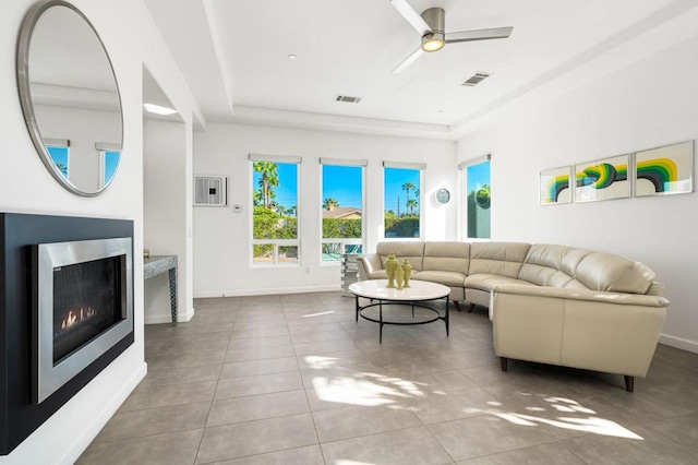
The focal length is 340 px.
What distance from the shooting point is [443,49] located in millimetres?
3438

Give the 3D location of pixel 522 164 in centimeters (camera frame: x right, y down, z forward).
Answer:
(260, -102, 504)

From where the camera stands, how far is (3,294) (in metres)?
1.15

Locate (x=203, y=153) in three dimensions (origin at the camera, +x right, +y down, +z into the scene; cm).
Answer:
(-233, -126, 538)

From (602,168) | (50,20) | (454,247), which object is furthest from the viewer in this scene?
(454,247)

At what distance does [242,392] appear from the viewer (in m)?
2.32

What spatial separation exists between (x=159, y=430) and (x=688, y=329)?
4345 millimetres

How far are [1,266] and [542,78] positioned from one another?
4.97m

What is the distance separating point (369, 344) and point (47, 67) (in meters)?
2.93

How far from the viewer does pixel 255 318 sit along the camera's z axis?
4180mm

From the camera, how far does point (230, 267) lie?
5.48 metres

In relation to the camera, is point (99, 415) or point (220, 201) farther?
point (220, 201)

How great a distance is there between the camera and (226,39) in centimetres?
325

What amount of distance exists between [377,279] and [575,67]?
3.27 meters

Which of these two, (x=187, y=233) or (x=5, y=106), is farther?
(x=187, y=233)

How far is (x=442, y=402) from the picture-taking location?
7.11 feet

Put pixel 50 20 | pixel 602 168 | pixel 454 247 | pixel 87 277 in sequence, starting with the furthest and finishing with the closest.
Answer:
pixel 454 247, pixel 602 168, pixel 87 277, pixel 50 20

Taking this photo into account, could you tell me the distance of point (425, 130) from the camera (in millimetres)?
5977

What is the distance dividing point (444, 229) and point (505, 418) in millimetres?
4822

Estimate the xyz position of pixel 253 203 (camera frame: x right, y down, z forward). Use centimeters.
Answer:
(-161, -49, 568)

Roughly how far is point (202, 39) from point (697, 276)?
4857 millimetres

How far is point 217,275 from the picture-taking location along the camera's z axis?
5.43 metres

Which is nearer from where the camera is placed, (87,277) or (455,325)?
(87,277)
